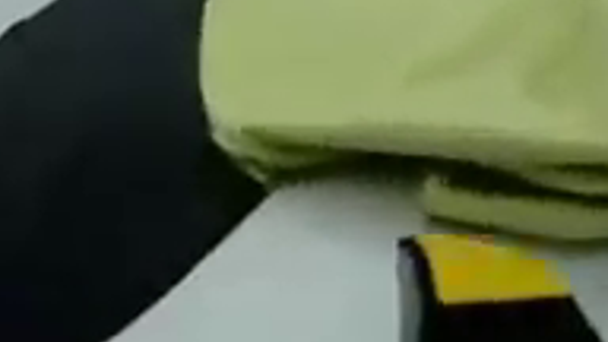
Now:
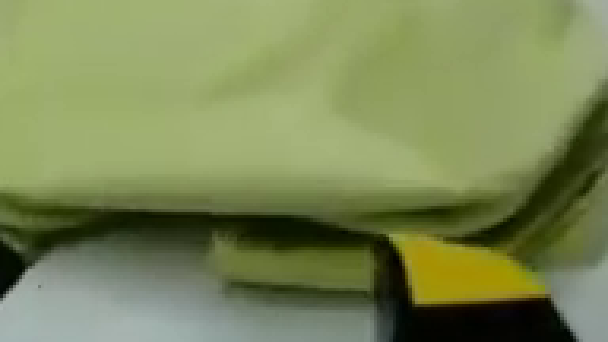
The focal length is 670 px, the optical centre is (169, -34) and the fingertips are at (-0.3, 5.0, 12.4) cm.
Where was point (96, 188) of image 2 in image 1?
[331, 132]
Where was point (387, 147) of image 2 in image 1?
[563, 115]
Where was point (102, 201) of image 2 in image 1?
[338, 142]
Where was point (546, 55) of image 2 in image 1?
out of view
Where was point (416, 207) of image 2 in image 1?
[585, 162]
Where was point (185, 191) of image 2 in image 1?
[403, 139]
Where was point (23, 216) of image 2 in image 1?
[268, 152]
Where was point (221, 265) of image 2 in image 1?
[429, 203]
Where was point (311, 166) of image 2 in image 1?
[503, 126]
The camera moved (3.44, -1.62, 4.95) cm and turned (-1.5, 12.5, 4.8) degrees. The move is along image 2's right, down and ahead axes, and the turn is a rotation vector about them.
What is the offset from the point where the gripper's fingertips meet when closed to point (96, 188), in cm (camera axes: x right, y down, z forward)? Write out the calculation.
Same point in image 1: (331, 132)
Lens distortion: too large to triangulate
Estimated depth: about 18.8 cm
Right of the camera: about -2.1 cm
Down from the camera: about 6.5 cm
Offset = (right, down, depth) - fingertips = (-2.1, 6.5, 18.8) - (-0.3, 5.0, 12.4) = (-1.8, 1.5, 6.4) cm
Between the fingers? no
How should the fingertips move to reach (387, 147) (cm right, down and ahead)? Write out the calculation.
Same point in image 1: (563, 115)
Lens distortion: large, but it mostly cancels out here
Corrected for the turn = (563, 115) rotated by (1.5, -12.5, -4.8) degrees = (394, 59)
Shift in y = 59 - 147 = -88 px
Pixels from centre = 59 - (-34) = 93 px
Depth = (focal length * move down - pixels from centre * move ahead) / shift = (670 * (-1.62) - 93 * 4.95) / (-88) = (-1085.4 - 460.35) / (-88) = -1545.75 / (-88) = 17.6 cm
Right of the camera: about 6.1 cm
Down from the camera: about 5.1 cm
Offset = (right, down, depth) - fingertips = (6.1, 5.1, 17.6) - (-0.3, 5.0, 12.4) = (6.4, 0.1, 5.2) cm
Between the fingers? no
